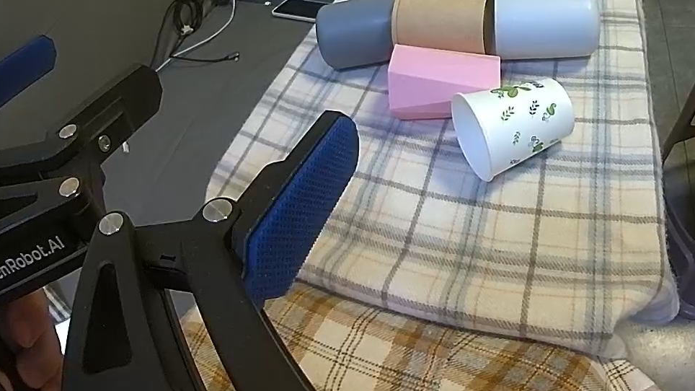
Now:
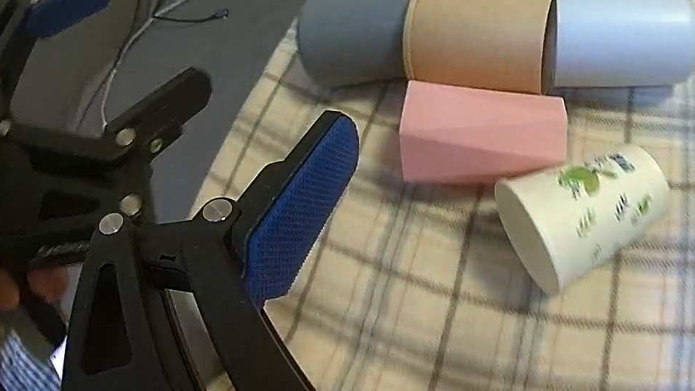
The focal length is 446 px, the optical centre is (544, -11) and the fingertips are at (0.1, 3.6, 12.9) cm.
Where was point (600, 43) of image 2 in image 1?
[527, 25]
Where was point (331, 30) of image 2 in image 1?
[341, 23]
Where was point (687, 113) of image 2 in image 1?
[598, 75]
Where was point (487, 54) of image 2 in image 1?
[445, 27]
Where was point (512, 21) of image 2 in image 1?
[462, 5]
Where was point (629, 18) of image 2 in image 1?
[547, 7]
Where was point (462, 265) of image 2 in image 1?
[429, 174]
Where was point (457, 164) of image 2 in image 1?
[425, 96]
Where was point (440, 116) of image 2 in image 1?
[414, 64]
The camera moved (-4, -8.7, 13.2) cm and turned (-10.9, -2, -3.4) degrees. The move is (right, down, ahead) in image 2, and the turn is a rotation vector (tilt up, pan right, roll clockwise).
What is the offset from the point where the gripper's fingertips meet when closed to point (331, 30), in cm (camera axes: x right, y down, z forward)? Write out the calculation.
In image 1: (341, 23)
Lens distortion: noticeable, but triangulation still works here
With the camera's turn undone = (341, 23) rotated by (10.9, 2, 3.4) degrees = (359, -74)
Parallax in y = -74 − 30 = -104 px
Pixels from centre = -74 − (-11) = -63 px
Depth = (focal length × move down − pixels from centre × move ahead) / parallax = (446 × (-8.7) − (-63) × 13.2) / (-104) = (-3880.2 − (-831.6)) / (-104) = -3048.6 / (-104) = 29.3 cm
Right of the camera ≈ -15.3 cm
Down from the camera ≈ 2.9 cm
Offset = (right, down, depth) − fingertips = (-15.3, 2.9, 29.3) − (0.1, 3.6, 12.9) = (-15.4, -0.7, 16.4) cm
Would closing now pinch that exact spot? no
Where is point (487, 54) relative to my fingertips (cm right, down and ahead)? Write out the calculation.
In image 1: (445, 27)
Lens distortion: small
With the camera's turn undone = (445, 27) rotated by (10.9, 2, 3.4) degrees = (461, -64)
Parallax in y = -64 − 54 = -118 px
Pixels from centre = -64 − (-11) = -53 px
Depth = (focal length × move down − pixels from centre × move ahead) / parallax = (446 × (-8.7) − (-53) × 13.2) / (-118) = (-3880.2 − (-699.6)) / (-118) = -3180.6 / (-118) = 27.0 cm
Right of the camera = (x − centre x) × depth / focal length = (487 − 544) × 27.0 / 446 = -3.5 cm
Down from the camera = (y − centre y) × depth / focal length = (54 − (-11)) × 27.0 / 446 = 3.9 cm
Offset = (right, down, depth) − fingertips = (-3.5, 3.9, 27.0) − (0.1, 3.6, 12.9) = (-3.6, 0.3, 14.1) cm
Would closing now pinch that exact spot? no
